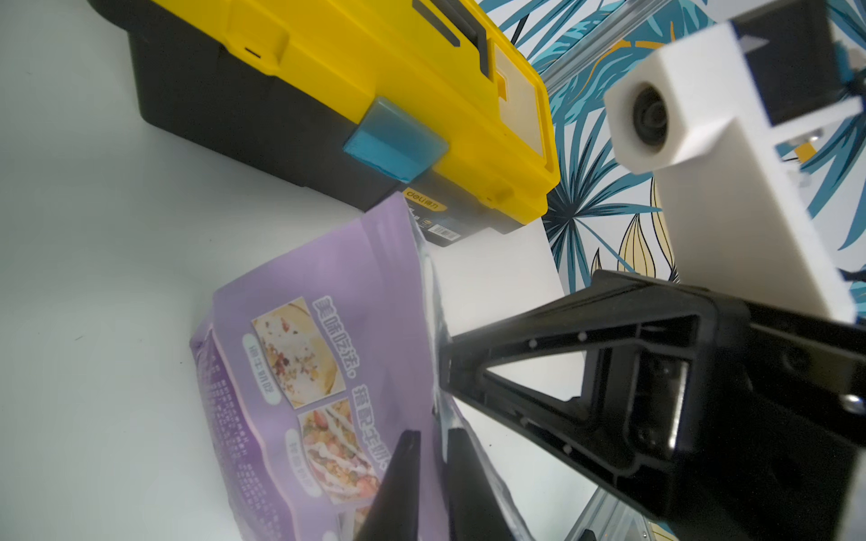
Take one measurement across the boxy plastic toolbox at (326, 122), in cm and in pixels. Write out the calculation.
Real size ≈ 37.1 cm
Edges: (149, 122), (551, 122)
Size in the image = 551 − 149 = 402 px
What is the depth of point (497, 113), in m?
0.265
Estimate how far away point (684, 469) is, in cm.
9.4
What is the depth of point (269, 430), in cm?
15.1
